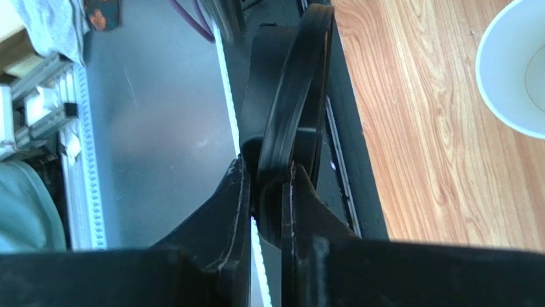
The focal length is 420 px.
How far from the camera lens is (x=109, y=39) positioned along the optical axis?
0.693 metres

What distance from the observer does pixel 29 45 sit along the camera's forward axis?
42.65 inches

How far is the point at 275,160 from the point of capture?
0.119 metres

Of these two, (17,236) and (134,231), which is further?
(17,236)

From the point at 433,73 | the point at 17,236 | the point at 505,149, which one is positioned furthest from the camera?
the point at 17,236

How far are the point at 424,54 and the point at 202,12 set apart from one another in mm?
303

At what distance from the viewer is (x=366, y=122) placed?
0.405 m

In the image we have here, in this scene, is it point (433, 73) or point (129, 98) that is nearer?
point (433, 73)

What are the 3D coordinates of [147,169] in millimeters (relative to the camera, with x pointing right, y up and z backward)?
(-188, -23, -630)

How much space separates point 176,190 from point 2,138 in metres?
0.571

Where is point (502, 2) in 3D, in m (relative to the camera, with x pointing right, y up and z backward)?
(0.183, 0.120, -0.324)

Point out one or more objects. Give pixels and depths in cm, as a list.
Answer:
- lid [295,105]: 11.9 cm

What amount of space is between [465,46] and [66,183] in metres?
0.751

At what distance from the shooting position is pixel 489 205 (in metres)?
0.339

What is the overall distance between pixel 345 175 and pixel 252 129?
12.22 inches

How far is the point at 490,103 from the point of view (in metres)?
0.250

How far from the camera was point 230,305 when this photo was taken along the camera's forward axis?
0.178ft

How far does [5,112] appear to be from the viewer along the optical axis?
91.0cm
